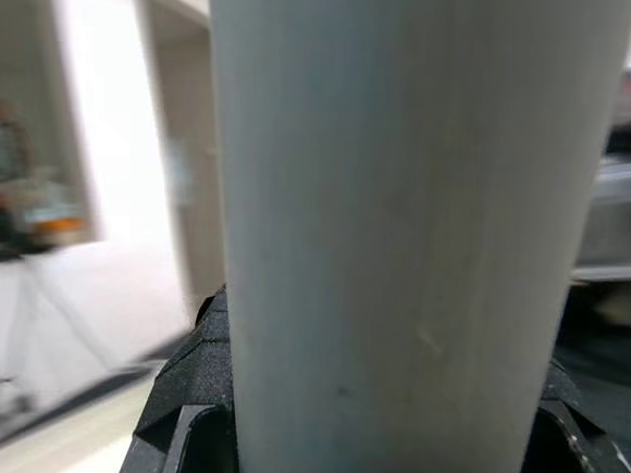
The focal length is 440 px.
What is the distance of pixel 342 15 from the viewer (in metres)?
0.044

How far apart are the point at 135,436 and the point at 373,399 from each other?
33 mm

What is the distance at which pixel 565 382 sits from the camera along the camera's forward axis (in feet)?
0.242

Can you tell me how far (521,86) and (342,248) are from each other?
2.5 centimetres

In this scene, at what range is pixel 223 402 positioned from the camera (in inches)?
2.46

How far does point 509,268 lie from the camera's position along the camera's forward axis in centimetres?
5.2

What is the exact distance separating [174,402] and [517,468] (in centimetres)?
5.1

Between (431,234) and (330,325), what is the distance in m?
0.017

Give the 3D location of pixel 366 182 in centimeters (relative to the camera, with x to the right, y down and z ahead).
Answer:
(0.5, -0.6, 4.8)

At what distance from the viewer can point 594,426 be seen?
0.066 meters

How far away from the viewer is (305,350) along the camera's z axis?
5.6 cm

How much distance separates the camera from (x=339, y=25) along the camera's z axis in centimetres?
4.4

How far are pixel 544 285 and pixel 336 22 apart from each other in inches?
1.57

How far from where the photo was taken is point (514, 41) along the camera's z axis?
0.144 ft

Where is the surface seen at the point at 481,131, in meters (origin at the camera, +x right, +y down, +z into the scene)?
(0.017, -0.011, 0.046)

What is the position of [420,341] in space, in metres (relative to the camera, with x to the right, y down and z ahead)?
(0.013, 0.013, 0.055)

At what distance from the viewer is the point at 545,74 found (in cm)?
4.5
